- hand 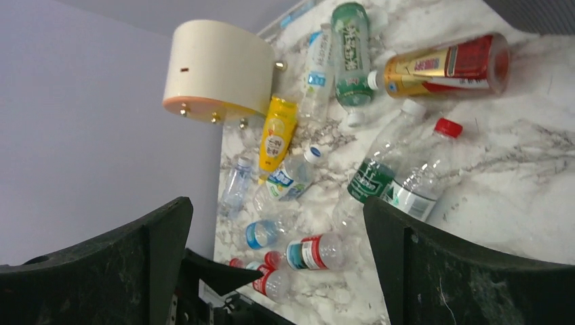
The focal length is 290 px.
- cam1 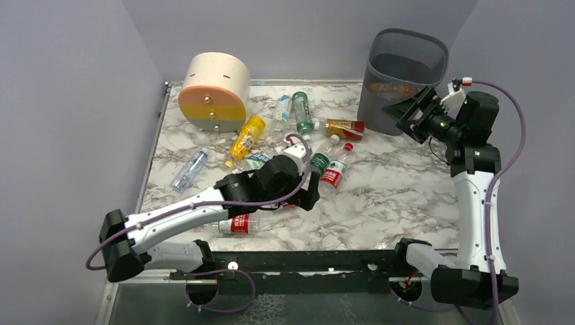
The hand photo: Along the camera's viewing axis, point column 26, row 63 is 707 millimetres out.
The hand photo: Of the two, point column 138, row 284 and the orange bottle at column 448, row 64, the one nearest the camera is point column 138, row 284.
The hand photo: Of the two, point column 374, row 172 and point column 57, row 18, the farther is point column 57, row 18.
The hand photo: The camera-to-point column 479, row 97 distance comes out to 386 millimetres.
